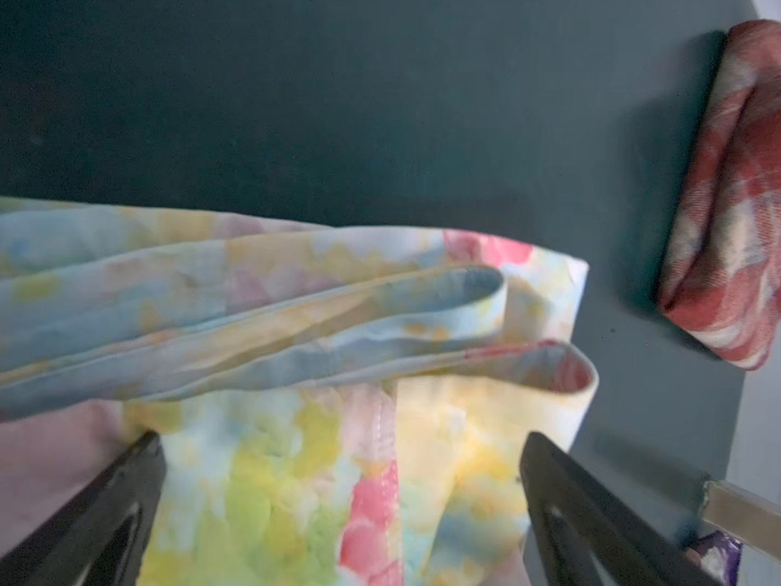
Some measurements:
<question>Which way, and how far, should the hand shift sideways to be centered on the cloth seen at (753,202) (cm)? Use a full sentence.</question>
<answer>In the left-right direction, the cloth seen at (753,202) is displaced from the claw by 28.3 centimetres to the right.</answer>
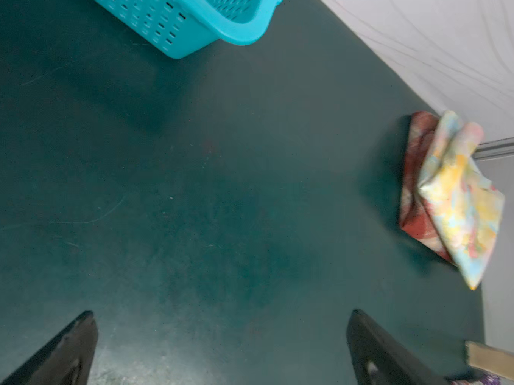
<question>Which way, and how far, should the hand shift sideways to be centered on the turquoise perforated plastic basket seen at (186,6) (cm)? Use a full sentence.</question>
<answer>In the left-right direction, the turquoise perforated plastic basket seen at (186,6) is displaced from the claw by 2.2 centimetres to the left.</answer>
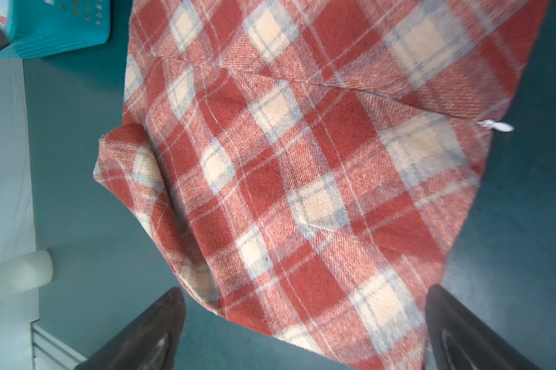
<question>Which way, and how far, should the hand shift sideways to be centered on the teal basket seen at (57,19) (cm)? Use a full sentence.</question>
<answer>In the left-right direction, the teal basket seen at (57,19) is displaced from the claw by 28.5 centimetres to the left.</answer>
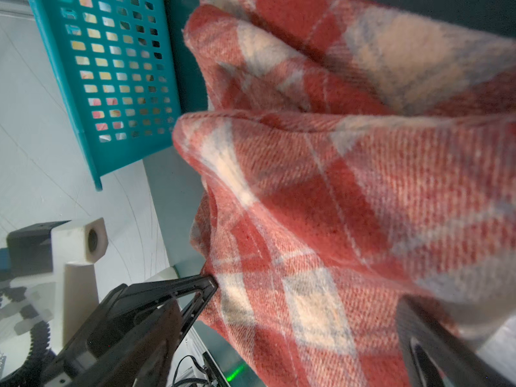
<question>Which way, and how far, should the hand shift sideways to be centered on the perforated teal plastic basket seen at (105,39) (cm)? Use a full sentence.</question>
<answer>In the left-right direction, the perforated teal plastic basket seen at (105,39) is displaced from the claw by 16.2 centimetres to the left.</answer>
